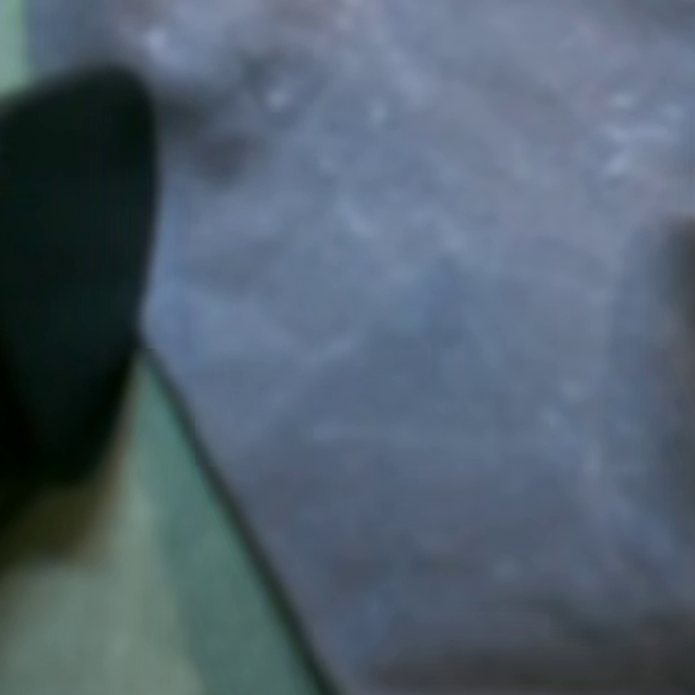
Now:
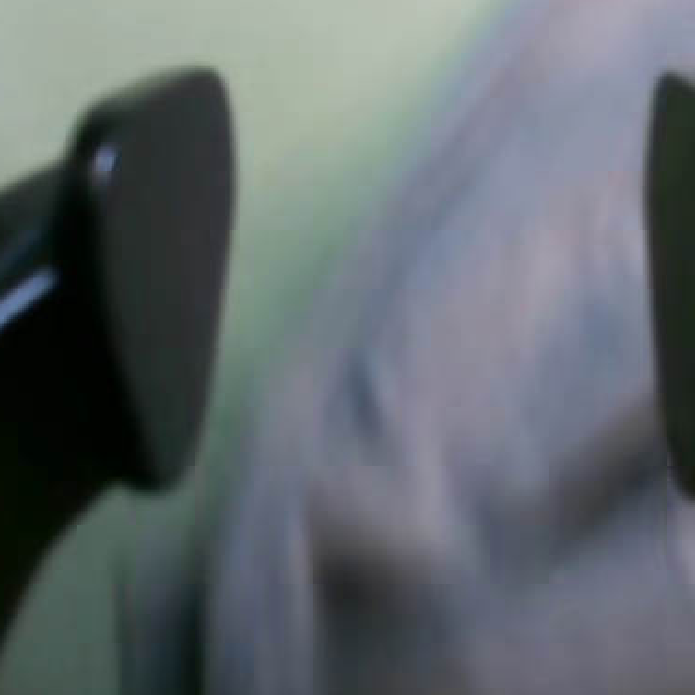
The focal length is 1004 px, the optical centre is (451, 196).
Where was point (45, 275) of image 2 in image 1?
on the gripper
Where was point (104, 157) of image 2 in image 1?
on the gripper
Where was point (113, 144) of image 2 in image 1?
on the gripper
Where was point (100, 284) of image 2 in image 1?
on the gripper
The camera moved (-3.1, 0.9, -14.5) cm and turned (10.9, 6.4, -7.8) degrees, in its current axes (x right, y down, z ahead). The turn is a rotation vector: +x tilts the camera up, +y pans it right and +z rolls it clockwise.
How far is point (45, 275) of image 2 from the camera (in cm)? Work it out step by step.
In image 1: it moves with the camera, so can't triangulate
Depth by eye ≈ 8.2 cm
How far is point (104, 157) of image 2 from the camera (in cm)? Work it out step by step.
In image 1: it moves with the camera, so can't triangulate
Depth by eye ≈ 8.7 cm
